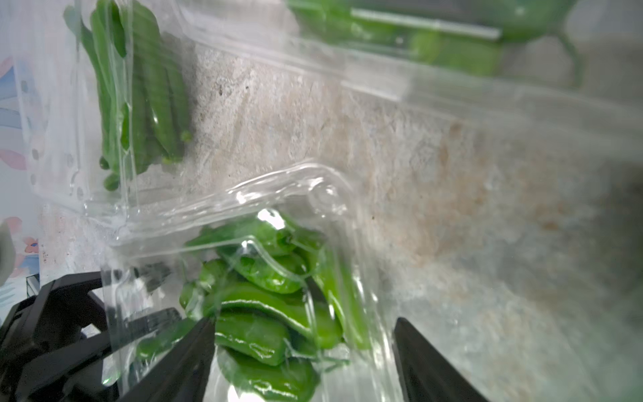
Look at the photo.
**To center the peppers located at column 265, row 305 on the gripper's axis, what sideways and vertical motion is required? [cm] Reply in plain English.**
Aligning the claw with the peppers located at column 265, row 305 in gripper coordinates takes 2.6 cm to the left and 2.0 cm down.

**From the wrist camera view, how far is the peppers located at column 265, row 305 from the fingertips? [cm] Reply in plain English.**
The distance separating the peppers located at column 265, row 305 from the fingertips is 4.3 cm.

